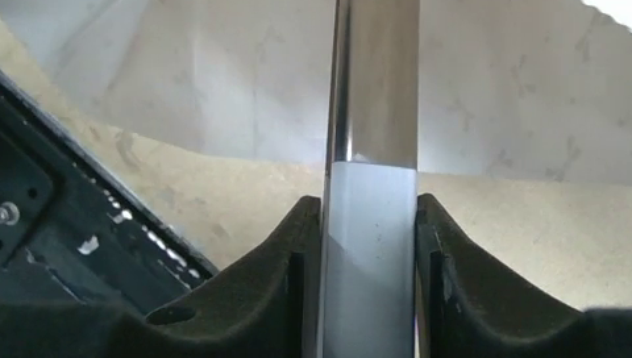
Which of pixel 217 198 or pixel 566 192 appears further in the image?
pixel 217 198

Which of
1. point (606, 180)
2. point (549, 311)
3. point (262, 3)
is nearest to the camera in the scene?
point (549, 311)

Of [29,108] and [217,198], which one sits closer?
[217,198]

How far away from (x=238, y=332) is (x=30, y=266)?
0.337 metres

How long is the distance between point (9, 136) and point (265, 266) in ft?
0.989

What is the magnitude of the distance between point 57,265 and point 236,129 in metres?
0.139

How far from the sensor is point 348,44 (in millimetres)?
131

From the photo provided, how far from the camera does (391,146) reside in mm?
125

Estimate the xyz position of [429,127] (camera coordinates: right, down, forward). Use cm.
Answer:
(5.7, -2.6, 27.9)

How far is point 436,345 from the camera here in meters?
0.090

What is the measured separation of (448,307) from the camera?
0.081 metres

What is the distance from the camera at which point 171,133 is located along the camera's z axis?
0.322 metres

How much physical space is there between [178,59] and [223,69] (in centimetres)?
2.6

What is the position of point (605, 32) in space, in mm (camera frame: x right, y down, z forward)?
(134, -68, 248)

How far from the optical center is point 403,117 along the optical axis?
127 millimetres

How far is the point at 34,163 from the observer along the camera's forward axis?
1.116ft

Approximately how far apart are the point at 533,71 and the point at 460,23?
4.2cm

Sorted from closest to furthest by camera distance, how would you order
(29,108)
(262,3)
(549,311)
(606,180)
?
(549,311) < (606,180) < (262,3) < (29,108)

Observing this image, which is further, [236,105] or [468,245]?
[236,105]

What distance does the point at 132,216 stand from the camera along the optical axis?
1.103 ft

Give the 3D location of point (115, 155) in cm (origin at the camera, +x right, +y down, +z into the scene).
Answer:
(-11.3, -1.4, 33.6)

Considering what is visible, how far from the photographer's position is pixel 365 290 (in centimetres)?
11.8
